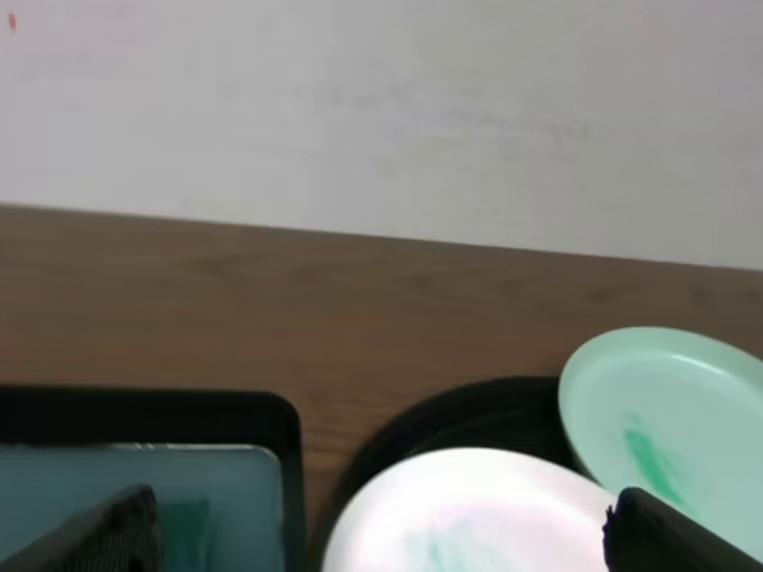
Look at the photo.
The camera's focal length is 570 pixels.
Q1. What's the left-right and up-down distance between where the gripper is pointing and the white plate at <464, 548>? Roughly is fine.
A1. The move is 4 centimeters right and 16 centimeters down.

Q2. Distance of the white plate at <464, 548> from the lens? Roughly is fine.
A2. That's 29 centimeters.

